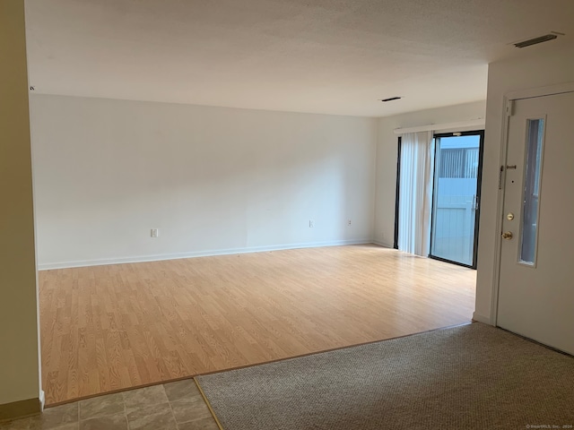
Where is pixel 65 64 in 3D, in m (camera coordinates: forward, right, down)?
(3.99, -2.06, -1.40)

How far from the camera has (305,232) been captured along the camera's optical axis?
761 centimetres

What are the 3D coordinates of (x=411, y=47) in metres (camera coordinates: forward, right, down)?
(3.31, 0.96, -1.29)

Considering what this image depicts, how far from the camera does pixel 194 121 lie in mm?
6508

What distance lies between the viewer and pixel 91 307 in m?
4.33

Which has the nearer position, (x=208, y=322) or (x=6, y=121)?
(x=6, y=121)

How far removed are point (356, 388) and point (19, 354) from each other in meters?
2.01

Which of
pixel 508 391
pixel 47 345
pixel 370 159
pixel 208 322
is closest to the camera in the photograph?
pixel 508 391

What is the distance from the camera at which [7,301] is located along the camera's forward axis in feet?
7.67

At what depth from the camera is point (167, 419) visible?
7.95 ft

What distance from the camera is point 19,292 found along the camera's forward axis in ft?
7.73

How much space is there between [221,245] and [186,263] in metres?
0.81

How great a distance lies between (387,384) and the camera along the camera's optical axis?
2809 millimetres

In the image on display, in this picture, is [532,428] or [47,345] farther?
[47,345]

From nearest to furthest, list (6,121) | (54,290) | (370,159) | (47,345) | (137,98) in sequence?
1. (6,121)
2. (47,345)
3. (54,290)
4. (137,98)
5. (370,159)

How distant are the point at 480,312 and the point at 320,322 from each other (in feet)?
4.85

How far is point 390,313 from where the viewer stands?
422cm

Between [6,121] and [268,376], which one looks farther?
[268,376]

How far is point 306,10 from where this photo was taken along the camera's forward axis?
2.58 meters

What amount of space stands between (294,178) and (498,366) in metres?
4.85

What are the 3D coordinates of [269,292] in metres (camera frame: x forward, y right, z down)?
(4.96, -0.20, 0.90)

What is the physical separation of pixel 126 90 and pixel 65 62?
138 cm

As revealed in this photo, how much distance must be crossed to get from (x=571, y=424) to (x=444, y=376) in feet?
2.43
